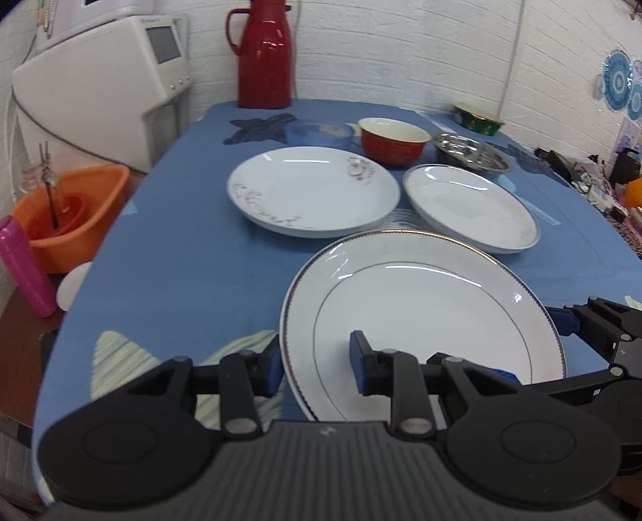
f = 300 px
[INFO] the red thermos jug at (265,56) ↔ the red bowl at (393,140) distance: 0.428 m
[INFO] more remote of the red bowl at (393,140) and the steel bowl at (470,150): the steel bowl
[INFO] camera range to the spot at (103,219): 0.419 m
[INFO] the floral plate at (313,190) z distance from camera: 0.342 m
